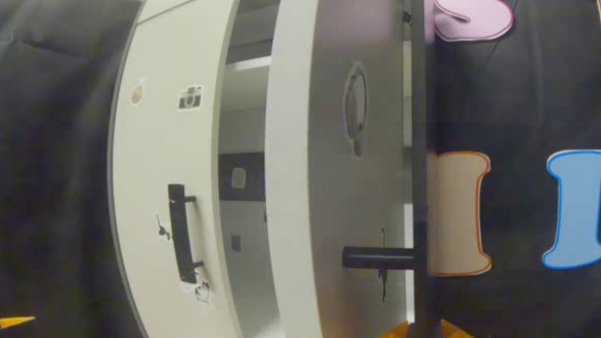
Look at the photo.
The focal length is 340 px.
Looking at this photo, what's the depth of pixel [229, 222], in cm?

About 81.7 centimeters.

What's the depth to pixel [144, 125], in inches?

19.7 inches from the camera.

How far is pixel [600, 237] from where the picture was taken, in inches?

It's 19.4 inches away.

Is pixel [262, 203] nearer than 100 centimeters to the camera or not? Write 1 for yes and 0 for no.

1

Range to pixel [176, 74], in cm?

It's roughly 47.6 centimeters from the lens.

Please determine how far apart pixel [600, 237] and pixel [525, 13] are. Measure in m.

~0.631 meters

